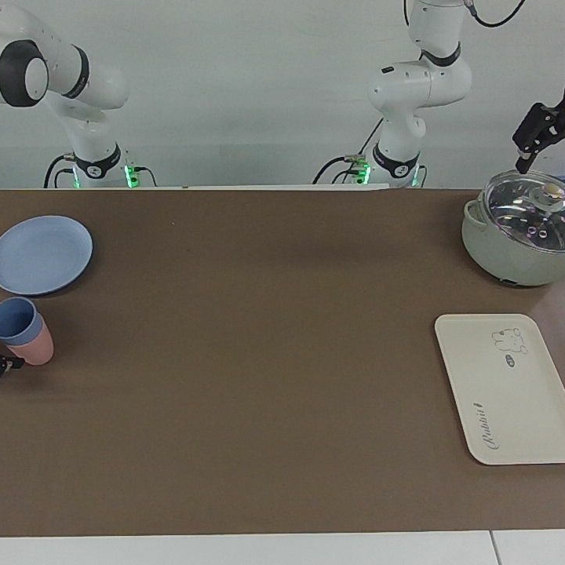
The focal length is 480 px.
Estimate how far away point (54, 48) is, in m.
0.926
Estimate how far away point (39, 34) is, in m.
0.875
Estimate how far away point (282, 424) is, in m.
0.892
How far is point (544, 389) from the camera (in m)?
0.938
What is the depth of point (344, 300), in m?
1.056
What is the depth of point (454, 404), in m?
0.913
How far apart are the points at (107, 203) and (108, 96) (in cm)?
25.7
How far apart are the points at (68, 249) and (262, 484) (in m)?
0.673
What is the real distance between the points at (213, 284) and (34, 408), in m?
0.433
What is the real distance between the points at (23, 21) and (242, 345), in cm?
71.5
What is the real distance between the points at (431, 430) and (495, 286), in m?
0.389
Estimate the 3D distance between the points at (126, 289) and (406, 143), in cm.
79.0
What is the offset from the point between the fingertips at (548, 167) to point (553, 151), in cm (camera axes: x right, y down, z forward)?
-2.4, -1.0, -4.8
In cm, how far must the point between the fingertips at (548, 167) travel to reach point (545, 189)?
34.1
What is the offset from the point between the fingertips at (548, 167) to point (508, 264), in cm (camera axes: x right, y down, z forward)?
11.2, 12.9, 32.1
